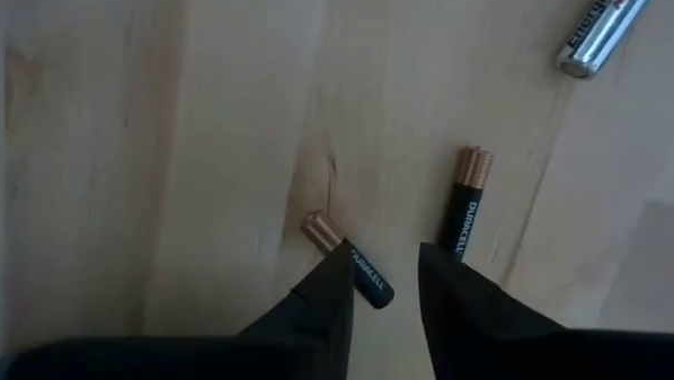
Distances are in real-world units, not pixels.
Find the distance between the point at (495, 38) and the point at (213, 50). Reply in plain English.
The Euclidean distance from the point at (495, 38) to the point at (213, 50) measures 9.5 cm.
Find the distance between the point at (408, 185) and the point at (333, 271). Reply in plain English.
The Euclidean distance from the point at (408, 185) to the point at (333, 271) measures 6.1 cm.
Find the distance between the point at (330, 159) and the point at (628, 164). Reply in plain English.
The Euclidean distance from the point at (330, 159) to the point at (628, 164) measures 11.6 cm.
the point at (213, 50) further from lens than the point at (333, 271)
Yes.
Could you estimate how far the point at (330, 159) is from the camera? Reply in plain English.
The estimated depth of the point at (330, 159) from the camera is 13.1 cm.
how far away is the point at (408, 185) from the camera in this shot
Reply in plain English.
The distance between the lens and the point at (408, 185) is 13.5 cm.
In this picture, how far from the camera is the point at (628, 164)? Reply in plain English.
Relative to the camera, the point at (628, 164) sits at a depth of 14.0 cm.
